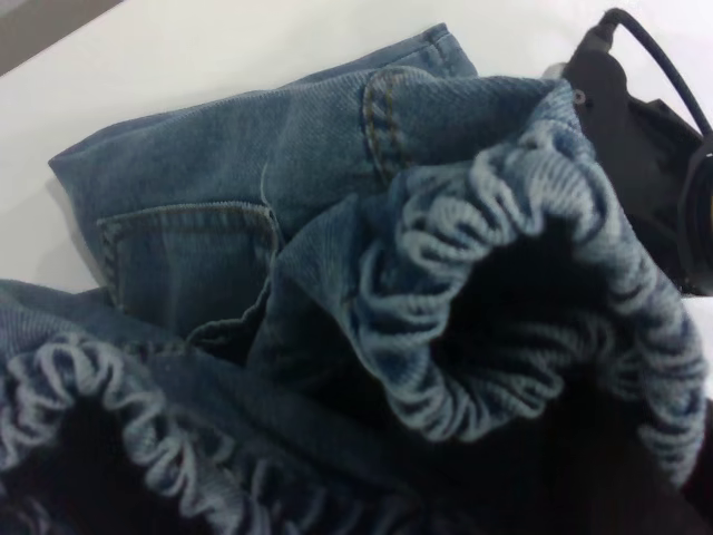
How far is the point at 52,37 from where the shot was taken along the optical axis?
0.347 metres

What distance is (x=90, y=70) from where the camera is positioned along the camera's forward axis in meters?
0.343

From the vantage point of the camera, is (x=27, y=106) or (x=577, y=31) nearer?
(x=27, y=106)

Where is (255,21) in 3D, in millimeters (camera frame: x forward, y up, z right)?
(377, 139, -59)

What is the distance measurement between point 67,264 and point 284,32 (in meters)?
0.171

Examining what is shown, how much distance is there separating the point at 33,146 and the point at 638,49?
38.3 centimetres

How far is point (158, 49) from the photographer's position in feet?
1.167

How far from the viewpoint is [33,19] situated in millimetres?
345

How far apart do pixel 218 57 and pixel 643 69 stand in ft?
0.938

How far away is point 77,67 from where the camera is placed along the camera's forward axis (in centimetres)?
34.2

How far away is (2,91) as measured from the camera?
33.0cm

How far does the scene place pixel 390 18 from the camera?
40.7cm

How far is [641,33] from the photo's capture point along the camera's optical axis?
0.461m

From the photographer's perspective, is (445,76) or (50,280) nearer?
(50,280)

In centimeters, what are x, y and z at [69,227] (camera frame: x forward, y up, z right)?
(32.8, 2.2, -14.0)

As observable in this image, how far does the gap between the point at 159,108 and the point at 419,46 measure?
15.9 centimetres

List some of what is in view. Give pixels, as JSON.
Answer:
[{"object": "waistband", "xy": [489, 280]}]
